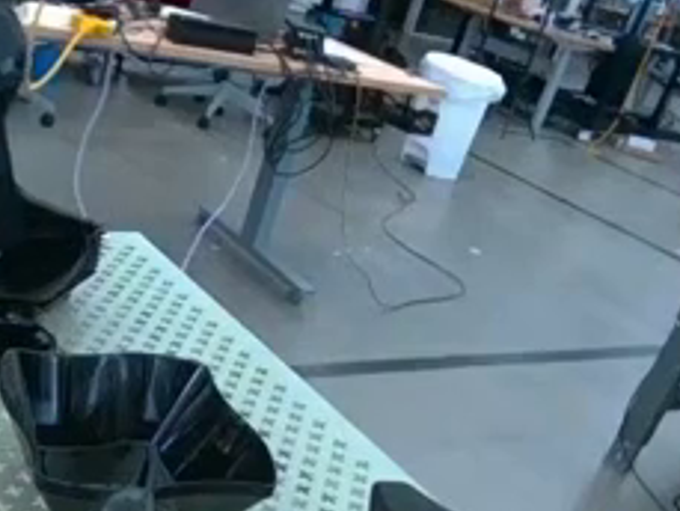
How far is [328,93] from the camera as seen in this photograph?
3.373 meters

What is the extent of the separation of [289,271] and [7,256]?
3.002 metres

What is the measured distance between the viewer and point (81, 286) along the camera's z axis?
1.668 feet

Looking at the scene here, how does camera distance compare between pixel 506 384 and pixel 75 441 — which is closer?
pixel 75 441

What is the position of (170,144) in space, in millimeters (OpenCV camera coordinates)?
(-799, -517, 4498)

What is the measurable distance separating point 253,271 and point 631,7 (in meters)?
3.376

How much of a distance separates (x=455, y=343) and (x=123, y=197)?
1352mm

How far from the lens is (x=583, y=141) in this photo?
676.3 centimetres

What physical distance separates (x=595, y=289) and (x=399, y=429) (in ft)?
6.412

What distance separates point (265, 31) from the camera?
2930 mm

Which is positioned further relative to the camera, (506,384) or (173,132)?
(173,132)

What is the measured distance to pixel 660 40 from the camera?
19.112 feet

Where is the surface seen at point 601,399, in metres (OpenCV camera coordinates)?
(0.821, 0.474, 3.273)

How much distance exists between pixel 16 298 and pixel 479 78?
4.750m

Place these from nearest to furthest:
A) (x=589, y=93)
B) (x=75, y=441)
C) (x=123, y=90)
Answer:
1. (x=75, y=441)
2. (x=123, y=90)
3. (x=589, y=93)

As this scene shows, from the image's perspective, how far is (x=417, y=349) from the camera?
3.186 meters

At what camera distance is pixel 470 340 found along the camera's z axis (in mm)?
3408

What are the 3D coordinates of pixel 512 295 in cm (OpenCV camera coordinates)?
(64.9, 16.8, 396.3)

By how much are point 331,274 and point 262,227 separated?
1.215ft

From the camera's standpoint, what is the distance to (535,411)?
3040mm

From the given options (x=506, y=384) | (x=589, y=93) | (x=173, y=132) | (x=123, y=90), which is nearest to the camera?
(x=506, y=384)

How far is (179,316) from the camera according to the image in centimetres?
51.5
